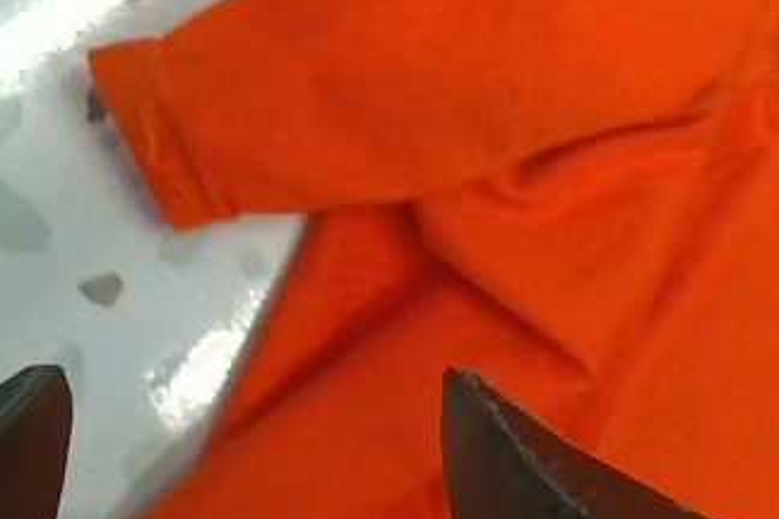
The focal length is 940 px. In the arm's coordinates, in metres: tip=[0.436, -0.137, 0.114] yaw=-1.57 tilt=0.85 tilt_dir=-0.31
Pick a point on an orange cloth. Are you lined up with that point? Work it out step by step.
Orange cloth: at (712, 289)
Going straight down, the gripper lands at: (137, 306)
Offset right in the picture ~ 0.191 m
Offset up in the picture ~ -0.001 m
Picture right, in the arm's axes = (cos(yaw), sin(yaw)) = (cos(-1.57), sin(-1.57)) = (0.001, -1.000)
Picture up, in the arm's axes = (-sin(yaw), cos(yaw)) = (1.000, 0.001)
Move = offset right * picture right + offset up * picture up = 0.191 * (0.001, -1.000) + (-0.001) * (1.000, 0.001) = (-0.001, -0.191) m
Target = tip + move = (0.436, -0.137) + (-0.001, -0.191) = (0.435, -0.328) m
Length of the move = sqrt((-0.001)**2 + (-0.191)**2) = 0.191 m
Lined up (within 0.02 m)? 0.191 >= 0.02, so no
